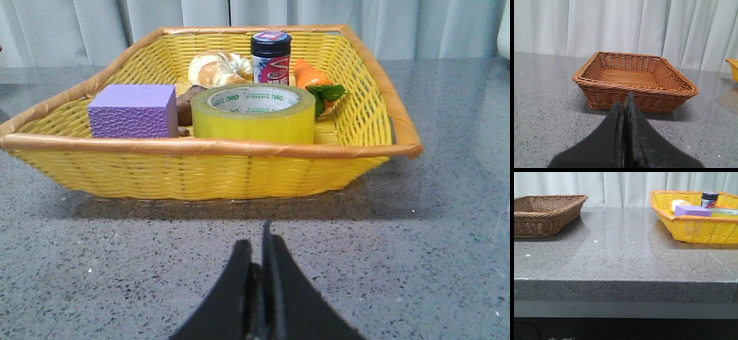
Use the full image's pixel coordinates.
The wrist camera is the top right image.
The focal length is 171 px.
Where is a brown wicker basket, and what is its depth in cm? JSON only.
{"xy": [635, 79], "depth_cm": 53.9}
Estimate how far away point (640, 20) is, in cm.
73.5
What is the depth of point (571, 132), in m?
0.273
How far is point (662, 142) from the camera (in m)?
0.069
